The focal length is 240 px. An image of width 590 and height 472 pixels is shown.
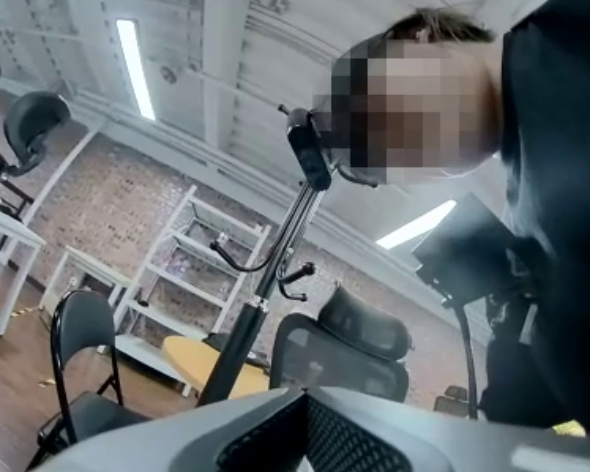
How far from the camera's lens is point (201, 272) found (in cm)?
238.4

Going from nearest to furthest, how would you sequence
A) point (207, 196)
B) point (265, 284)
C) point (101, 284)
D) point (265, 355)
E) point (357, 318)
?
point (265, 284) < point (357, 318) < point (265, 355) < point (101, 284) < point (207, 196)

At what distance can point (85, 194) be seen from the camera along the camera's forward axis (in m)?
2.19

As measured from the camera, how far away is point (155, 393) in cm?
145.5

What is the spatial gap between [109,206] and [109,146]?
0.82 m

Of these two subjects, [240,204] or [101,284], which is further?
[240,204]

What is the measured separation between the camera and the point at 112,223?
7.287 ft

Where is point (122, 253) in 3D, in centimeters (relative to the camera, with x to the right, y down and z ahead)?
(-181.5, 14.1, 217.2)

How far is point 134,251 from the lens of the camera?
2.22 meters

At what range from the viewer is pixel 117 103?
230.2cm

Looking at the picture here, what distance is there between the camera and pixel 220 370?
351 mm

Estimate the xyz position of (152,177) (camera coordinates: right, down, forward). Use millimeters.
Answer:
(-1648, -711, 2518)

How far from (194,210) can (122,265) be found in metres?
0.96

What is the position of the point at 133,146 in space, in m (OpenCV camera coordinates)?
(-1.938, -1.134, 2.509)

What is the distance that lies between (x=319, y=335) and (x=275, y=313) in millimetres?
2185

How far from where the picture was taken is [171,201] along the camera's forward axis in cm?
251.6

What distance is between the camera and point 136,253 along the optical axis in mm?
2223

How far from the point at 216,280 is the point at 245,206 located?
37.11 inches

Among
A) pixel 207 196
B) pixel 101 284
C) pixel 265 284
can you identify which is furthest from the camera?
pixel 207 196

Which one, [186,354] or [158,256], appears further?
[158,256]

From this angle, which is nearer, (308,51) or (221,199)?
(308,51)

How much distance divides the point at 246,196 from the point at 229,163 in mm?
442

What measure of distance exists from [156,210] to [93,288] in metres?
1.05
